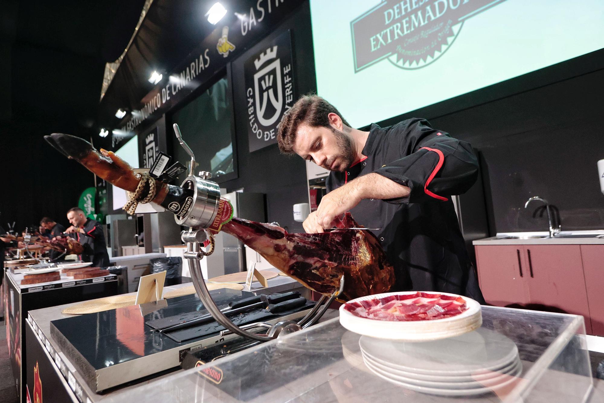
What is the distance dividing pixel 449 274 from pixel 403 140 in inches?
19.9

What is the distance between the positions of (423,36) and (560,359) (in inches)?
114

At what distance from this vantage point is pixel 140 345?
2.33ft

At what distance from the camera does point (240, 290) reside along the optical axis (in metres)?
1.38

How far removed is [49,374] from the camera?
3.28 feet

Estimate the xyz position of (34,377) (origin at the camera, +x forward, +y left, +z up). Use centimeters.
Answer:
(143, 114, -75)

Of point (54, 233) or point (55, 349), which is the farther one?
point (54, 233)

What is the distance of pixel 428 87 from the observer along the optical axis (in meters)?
2.83

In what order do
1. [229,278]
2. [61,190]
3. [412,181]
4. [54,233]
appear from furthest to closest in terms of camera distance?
[61,190], [54,233], [229,278], [412,181]

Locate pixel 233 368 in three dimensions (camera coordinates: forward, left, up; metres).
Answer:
(0.46, 0.10, -0.23)

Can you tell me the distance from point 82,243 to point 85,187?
8.82 metres

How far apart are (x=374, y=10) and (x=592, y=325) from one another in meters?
2.86

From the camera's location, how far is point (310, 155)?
146 centimetres

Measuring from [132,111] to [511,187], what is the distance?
351 inches

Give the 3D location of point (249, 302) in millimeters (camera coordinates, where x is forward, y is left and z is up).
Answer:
(968, 151, -292)

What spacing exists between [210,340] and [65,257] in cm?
522

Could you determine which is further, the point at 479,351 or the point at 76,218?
the point at 76,218

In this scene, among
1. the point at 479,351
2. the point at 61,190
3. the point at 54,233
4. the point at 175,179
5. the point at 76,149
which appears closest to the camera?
the point at 479,351

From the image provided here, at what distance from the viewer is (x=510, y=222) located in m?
2.66

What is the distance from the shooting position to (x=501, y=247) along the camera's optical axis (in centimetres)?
225

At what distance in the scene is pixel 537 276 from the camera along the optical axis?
6.84 feet

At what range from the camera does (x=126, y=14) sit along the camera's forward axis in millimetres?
6039

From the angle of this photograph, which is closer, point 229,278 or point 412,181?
point 412,181
